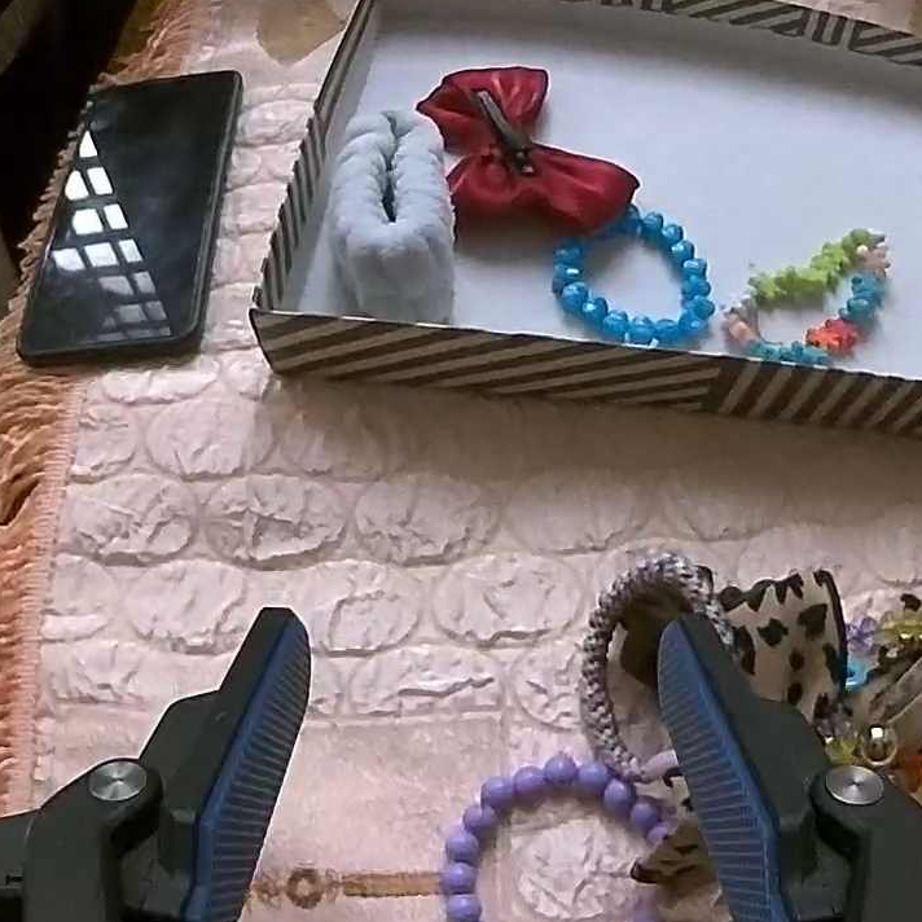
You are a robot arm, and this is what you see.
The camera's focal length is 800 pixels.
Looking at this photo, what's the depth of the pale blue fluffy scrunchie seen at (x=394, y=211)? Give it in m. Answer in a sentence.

In camera coordinates, the pale blue fluffy scrunchie seen at (x=394, y=211) has a depth of 0.243m.

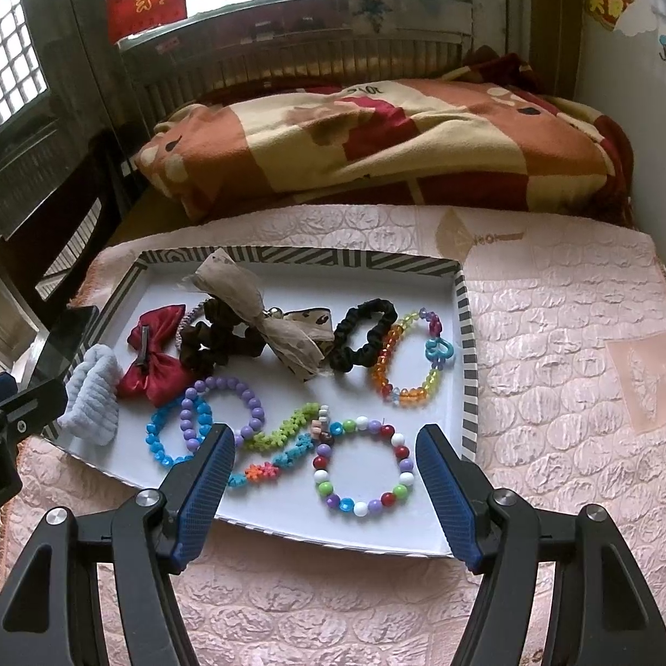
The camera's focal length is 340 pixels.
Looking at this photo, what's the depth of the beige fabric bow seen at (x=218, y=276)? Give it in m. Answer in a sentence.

In camera coordinates, the beige fabric bow seen at (x=218, y=276) has a depth of 0.215m.

